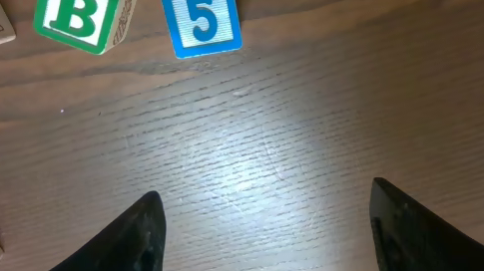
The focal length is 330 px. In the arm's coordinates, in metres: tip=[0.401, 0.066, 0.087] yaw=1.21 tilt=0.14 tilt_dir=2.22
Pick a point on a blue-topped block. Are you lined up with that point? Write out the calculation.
Blue-topped block: pixel (199, 4)
Going straight down, the gripper lands at: (246, 103)
Gap right in the image ≈ -0.020 m
Gap up in the image ≈ 0.056 m
Image right, in the arm's axes = (cos(yaw), sin(yaw)) = (cos(1.21), sin(1.21)) = (0.353, 0.936)
Image up, in the arm's axes = (-sin(yaw), cos(yaw)) = (-0.936, 0.353)
Move = gap right · image right + gap up · image up = -0.020 · (0.353, 0.936) + 0.056 · (-0.936, 0.353) = (-0.059, 0.001) m
Target = tip + move = (0.401, 0.066) + (-0.059, 0.001) = (0.342, 0.067) m
Distance to move = √((-0.059)² + 0.001²) = 0.059 m
Lined up (within 0.02 m)? 0.059 ≥ 0.02, so no
